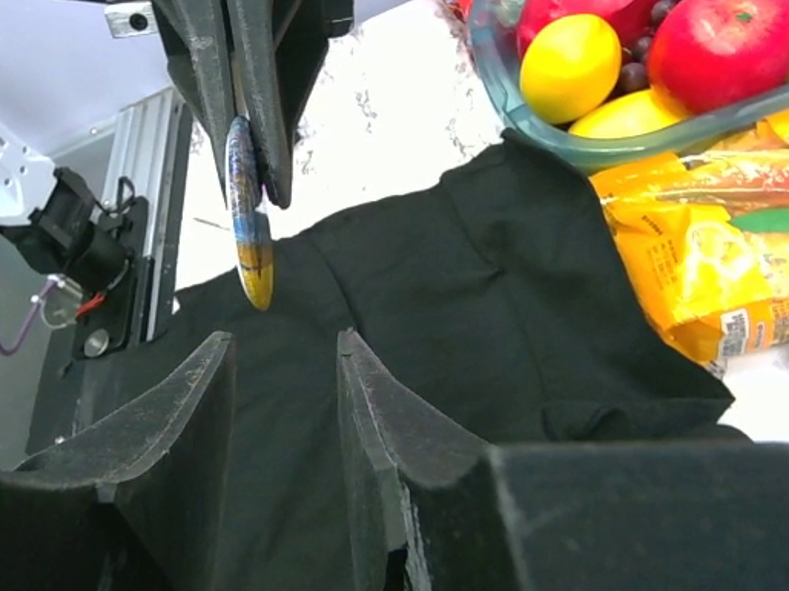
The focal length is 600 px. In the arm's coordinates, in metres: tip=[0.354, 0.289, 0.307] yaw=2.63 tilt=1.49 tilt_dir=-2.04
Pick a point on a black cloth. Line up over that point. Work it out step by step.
Black cloth: at (484, 284)
Where the gripper would land: (492, 545)
Offset right in the image: about 0.025 m
Offset up in the image: about 0.179 m
Image right, in the arm's axes = (cos(yaw), sin(yaw)) = (cos(2.63), sin(2.63)) = (-0.872, 0.490)
Image up, in the arm's axes = (-sin(yaw), cos(yaw)) = (-0.490, -0.872)
Move = offset right * image right + offset up * image up = 0.025 * (-0.872, 0.490) + 0.179 * (-0.490, -0.872) = (-0.110, -0.144) m
Goal = tip + move = (0.354, 0.289) + (-0.110, -0.144) = (0.244, 0.145) m
Length of the move = sqrt((-0.110)^2 + (-0.144)^2) = 0.181 m
Lined up to begin with (within 0.02 m)? 0.181 >= 0.02, so no
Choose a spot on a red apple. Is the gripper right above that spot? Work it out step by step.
Red apple: at (723, 43)
Where the gripper would land: (492, 545)
Offset right in the image: about 0.194 m
Offset up in the image: about 0.230 m
Image right, in the arm's axes = (cos(yaw), sin(yaw)) = (cos(2.63), sin(2.63)) = (-0.872, 0.490)
Image up, in the arm's axes = (-sin(yaw), cos(yaw)) = (-0.490, -0.872)
Move = offset right * image right + offset up * image up = 0.194 * (-0.872, 0.490) + 0.230 * (-0.490, -0.872) = (-0.282, -0.106) m
Goal = tip + move = (0.354, 0.289) + (-0.282, -0.106) = (0.072, 0.183) m
Length of the move = sqrt((-0.282)^2 + (-0.106)^2) = 0.301 m
Lined up (within 0.02 m)? 0.301 >= 0.02, so no
